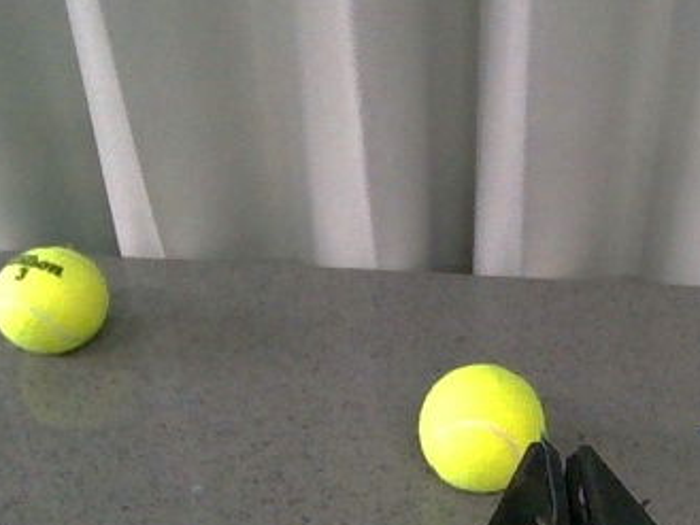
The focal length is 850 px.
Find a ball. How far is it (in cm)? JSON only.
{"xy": [50, 298], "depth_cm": 53.1}
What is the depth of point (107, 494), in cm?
45.8
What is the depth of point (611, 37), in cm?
56.9
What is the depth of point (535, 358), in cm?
57.3
